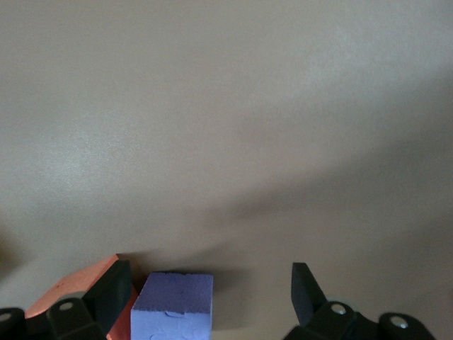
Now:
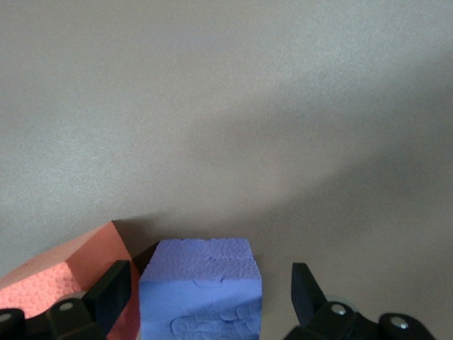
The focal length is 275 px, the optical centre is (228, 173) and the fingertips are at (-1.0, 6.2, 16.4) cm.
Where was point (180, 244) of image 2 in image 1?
[163, 277]
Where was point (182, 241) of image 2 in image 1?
[165, 275]
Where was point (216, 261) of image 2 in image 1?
[184, 295]
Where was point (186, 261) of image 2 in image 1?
[164, 293]
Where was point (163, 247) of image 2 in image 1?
[151, 279]
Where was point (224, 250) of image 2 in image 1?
[192, 286]
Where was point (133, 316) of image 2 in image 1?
[125, 336]
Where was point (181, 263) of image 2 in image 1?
[161, 295]
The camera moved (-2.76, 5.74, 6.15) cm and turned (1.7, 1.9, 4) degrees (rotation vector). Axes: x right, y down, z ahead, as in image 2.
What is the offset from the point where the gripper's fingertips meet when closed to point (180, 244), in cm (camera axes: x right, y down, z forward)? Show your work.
Match in image 1: (163, 277)
Lens distortion: small
With the camera's turn undone = (163, 277) rotated by (-1.7, -1.9, -4) degrees = (160, 292)
Disparity in y = 292 - 244 = 48 px
Pixels from centre = 292 - 173 = 119 px
Depth = (focal length · move down - pixels from centre · move ahead) / disparity = (275 · 5.74 - 119 · 6.15) / 48 = (1578.5 - 731.85) / 48 = 846.65 / 48 = 17.6 cm
Right of the camera = (x - centre x) · depth / focal length = (180 - 228) · 17.6 / 275 = -3.1 cm
Down from the camera = (y - centre y) · depth / focal length = (244 - 173) · 17.6 / 275 = 4.5 cm
From the fingertips = (right, down, depth) - fingertips = (-3.1, 4.5, 17.6) - (-1.0, 6.2, 16.4) = (-2.1, -1.7, 1.2) cm
Between the fingers? maybe
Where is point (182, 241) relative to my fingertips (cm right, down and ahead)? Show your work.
Match in image 1: (165, 275)
Lens distortion: small
With the camera's turn undone = (165, 275) rotated by (-1.7, -1.9, -4) degrees = (162, 290)
Disparity in y = 290 - 241 = 49 px
Pixels from centre = 290 - 173 = 117 px
Depth = (focal length · move down - pixels from centre · move ahead) / disparity = (275 · 5.74 - 117 · 6.15) / 49 = (1578.5 - 719.55) / 49 = 858.95 / 49 = 17.5 cm
Right of the camera = (x - centre x) · depth / focal length = (182 - 228) · 17.5 / 275 = -2.9 cm
Down from the camera = (y - centre y) · depth / focal length = (241 - 173) · 17.5 / 275 = 4.3 cm
From the fingertips = (right, down, depth) - fingertips = (-2.9, 4.3, 17.5) - (-1.0, 6.2, 16.4) = (-1.9, -1.9, 1.1) cm
Between the fingers? maybe
